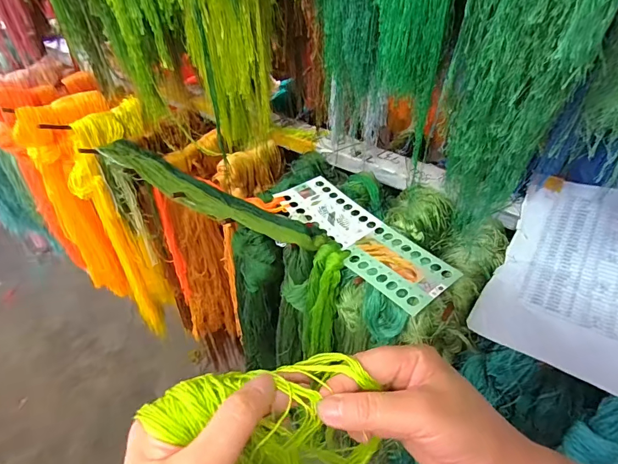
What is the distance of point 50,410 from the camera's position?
1378 millimetres

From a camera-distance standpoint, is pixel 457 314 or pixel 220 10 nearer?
pixel 457 314

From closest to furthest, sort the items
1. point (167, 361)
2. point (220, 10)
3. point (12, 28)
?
point (220, 10) → point (12, 28) → point (167, 361)

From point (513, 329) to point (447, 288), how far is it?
0.081 metres

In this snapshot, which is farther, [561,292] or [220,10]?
[220,10]

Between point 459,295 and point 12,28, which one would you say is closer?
point 459,295

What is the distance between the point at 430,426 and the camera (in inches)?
8.91

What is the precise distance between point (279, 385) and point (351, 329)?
0.293 m

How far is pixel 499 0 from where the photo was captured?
11.34 inches

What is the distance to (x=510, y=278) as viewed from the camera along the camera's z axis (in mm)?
463

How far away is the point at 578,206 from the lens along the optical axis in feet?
1.667

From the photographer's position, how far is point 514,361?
0.398 meters

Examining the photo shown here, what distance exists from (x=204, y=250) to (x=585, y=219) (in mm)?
654

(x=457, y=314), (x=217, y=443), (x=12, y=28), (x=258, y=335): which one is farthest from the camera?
(x=12, y=28)

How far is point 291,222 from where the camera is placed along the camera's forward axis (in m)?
0.508

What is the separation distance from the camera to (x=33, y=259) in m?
1.775

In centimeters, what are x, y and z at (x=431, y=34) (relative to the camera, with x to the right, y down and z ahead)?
(10.9, -17.4, 33.8)

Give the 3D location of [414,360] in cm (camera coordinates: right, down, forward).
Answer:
(7.2, 8.7, 26.0)

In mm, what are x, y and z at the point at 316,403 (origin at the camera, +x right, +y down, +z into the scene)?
(5, 107, 245)

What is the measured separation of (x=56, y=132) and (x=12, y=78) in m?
0.202

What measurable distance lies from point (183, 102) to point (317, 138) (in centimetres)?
29.4

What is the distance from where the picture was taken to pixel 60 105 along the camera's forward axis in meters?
0.796

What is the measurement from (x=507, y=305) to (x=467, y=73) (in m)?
0.259
